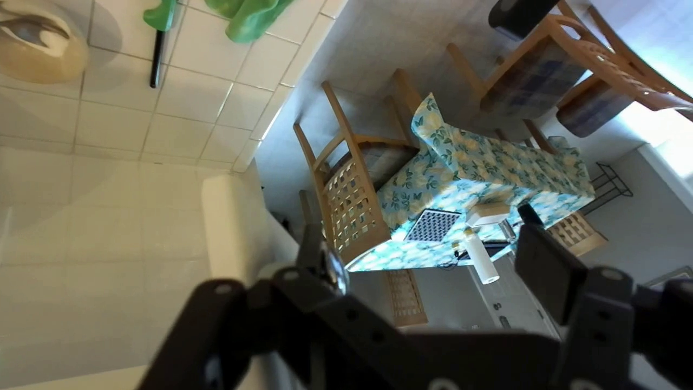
How far away does the point at (220, 307) sit from the point where this was shot?
Answer: 0.10 meters
Let me know the depth of the point at (340, 333).
Answer: 0.09 meters
What is the distance between the camera and the point at (301, 109)?
Answer: 2.17 meters
Is the point at (629, 129) or is the point at (590, 120) the farther one from the camera?
Answer: The point at (629, 129)
1.2 meters — is the point at (610, 77) closer than that to the camera? (yes/no)
Answer: No
Looking at this photo, what's the depth of the point at (384, 349)?
Answer: 0.08 meters
